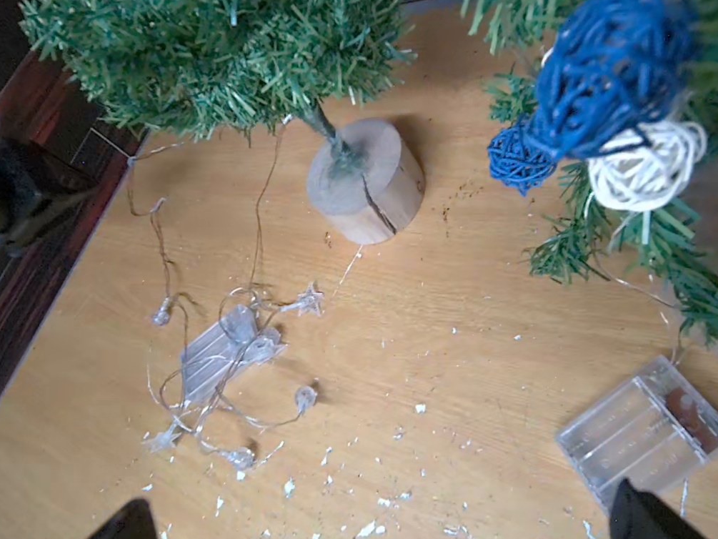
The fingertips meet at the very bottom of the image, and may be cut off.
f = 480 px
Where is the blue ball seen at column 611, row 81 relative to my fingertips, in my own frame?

right 39 mm, then up 75 mm, then forward 23 mm

